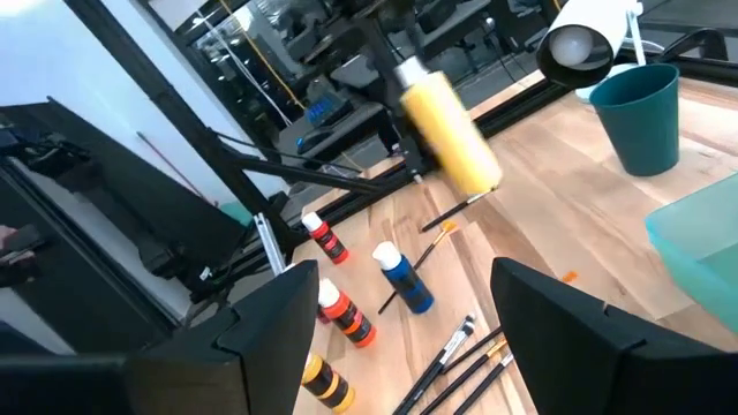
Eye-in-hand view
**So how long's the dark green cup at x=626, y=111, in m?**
0.12 m

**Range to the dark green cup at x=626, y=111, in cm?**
39 cm

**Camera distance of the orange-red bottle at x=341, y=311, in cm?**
44 cm

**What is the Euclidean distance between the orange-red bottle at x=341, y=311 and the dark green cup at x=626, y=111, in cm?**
38 cm

